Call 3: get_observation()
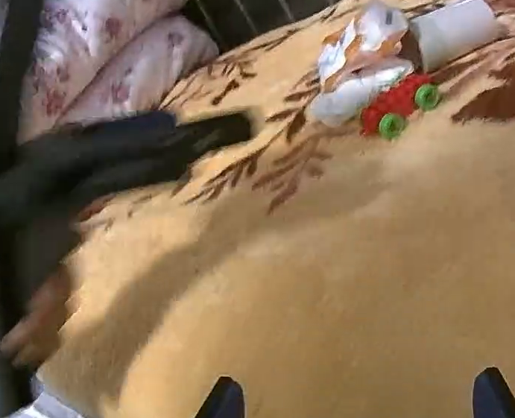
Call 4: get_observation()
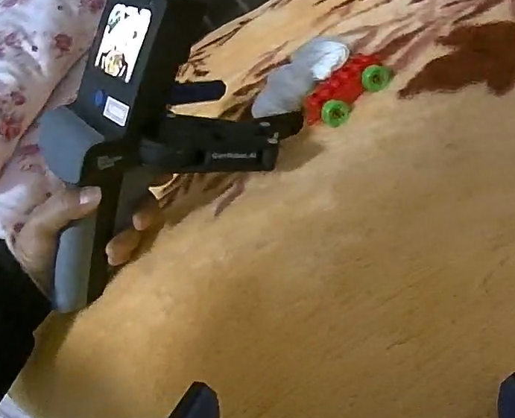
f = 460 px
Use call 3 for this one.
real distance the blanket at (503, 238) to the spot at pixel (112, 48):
27.9 in.
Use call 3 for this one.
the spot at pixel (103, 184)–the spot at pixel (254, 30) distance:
37.4 in.
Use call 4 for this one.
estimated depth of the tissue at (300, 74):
13.9 in.
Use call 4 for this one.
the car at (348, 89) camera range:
12.7 in.
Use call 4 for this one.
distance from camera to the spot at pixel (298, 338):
6.6 in.
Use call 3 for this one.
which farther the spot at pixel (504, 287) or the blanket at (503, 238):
The blanket at (503, 238).
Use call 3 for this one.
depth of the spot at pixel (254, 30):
40.8 in.
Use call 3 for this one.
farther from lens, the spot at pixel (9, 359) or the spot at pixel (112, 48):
The spot at pixel (112, 48).
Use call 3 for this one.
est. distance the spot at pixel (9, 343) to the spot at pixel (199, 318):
4.2 in.
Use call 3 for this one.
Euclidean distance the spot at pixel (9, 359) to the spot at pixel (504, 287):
9.2 in.
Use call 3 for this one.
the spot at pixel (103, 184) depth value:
7.2 in.
